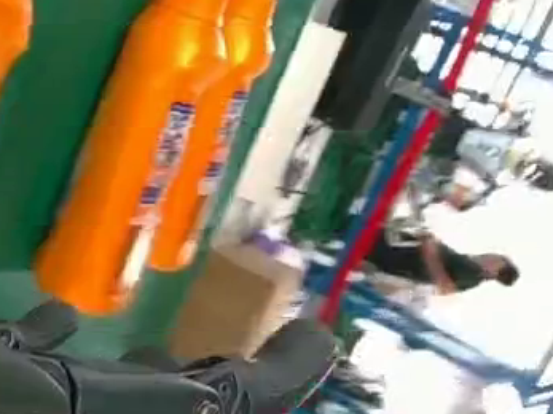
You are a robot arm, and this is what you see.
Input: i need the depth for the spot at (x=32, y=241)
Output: 53.5 cm
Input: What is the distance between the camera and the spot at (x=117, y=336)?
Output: 83.5 cm
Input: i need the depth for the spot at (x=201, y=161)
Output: 62.1 cm
